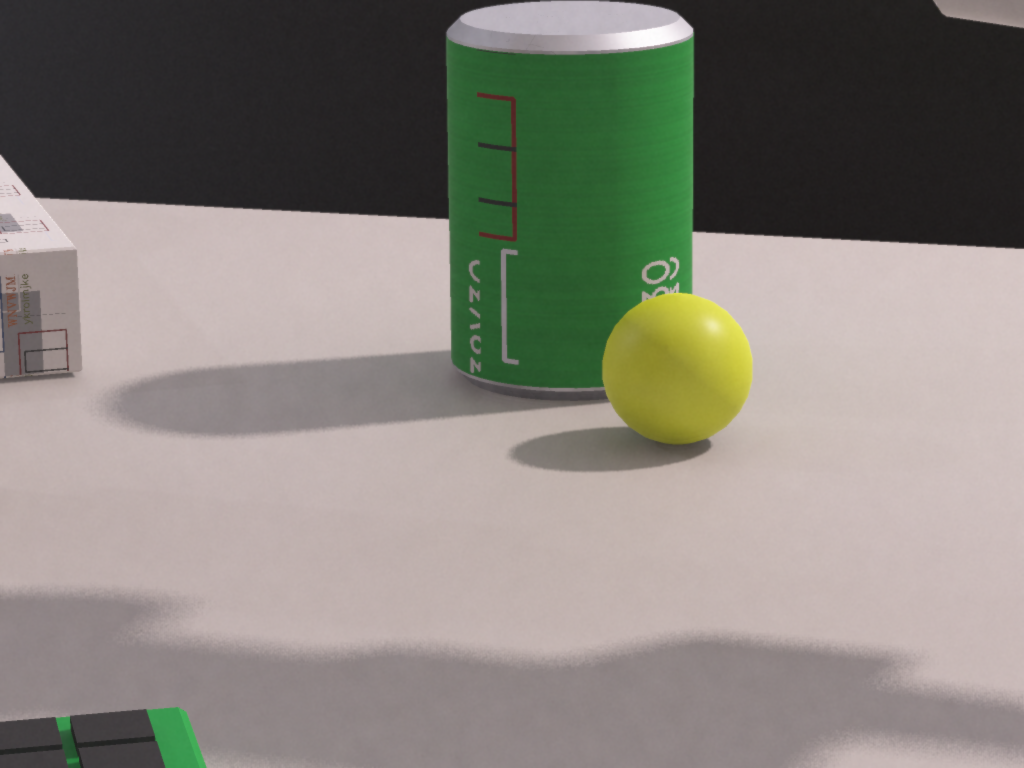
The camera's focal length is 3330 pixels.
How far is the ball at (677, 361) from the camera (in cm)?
93.2
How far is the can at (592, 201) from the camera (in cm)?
100.0
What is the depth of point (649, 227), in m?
0.983
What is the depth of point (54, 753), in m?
0.675
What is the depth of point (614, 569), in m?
0.839
